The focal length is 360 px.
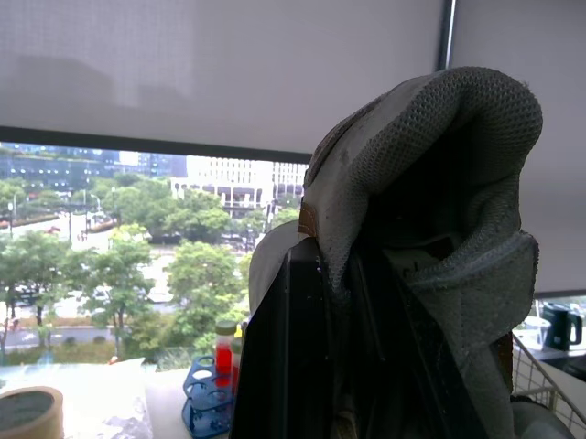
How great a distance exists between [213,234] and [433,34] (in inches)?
29.09

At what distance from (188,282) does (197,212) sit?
6.14 inches

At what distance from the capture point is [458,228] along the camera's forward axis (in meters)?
0.099

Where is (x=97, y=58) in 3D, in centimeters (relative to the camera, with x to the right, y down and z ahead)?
(-38.3, -31.2, 69.5)

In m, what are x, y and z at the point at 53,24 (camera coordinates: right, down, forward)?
(-0.446, -0.360, 0.660)

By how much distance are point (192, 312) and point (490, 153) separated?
0.815m

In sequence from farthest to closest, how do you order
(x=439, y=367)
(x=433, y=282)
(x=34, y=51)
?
(x=34, y=51) → (x=433, y=282) → (x=439, y=367)

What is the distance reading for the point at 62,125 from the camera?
679 millimetres

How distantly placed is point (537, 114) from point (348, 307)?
5.7 centimetres

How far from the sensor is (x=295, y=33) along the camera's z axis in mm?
801

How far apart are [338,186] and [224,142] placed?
2.457ft

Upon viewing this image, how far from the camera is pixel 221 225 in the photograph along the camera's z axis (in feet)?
2.696

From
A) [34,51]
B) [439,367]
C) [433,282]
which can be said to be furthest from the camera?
[34,51]

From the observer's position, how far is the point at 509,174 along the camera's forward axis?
8.5 centimetres

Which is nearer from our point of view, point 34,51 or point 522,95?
point 522,95

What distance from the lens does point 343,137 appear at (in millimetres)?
93

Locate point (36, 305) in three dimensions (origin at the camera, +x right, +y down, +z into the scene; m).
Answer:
(-0.507, 0.168, 0.700)

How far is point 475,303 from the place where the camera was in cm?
8.6

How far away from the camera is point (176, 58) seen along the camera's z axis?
0.744 m

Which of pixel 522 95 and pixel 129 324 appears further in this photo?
pixel 129 324

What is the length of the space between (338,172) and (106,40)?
792mm

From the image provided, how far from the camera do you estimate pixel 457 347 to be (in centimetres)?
8.6

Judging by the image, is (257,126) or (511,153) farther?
(257,126)
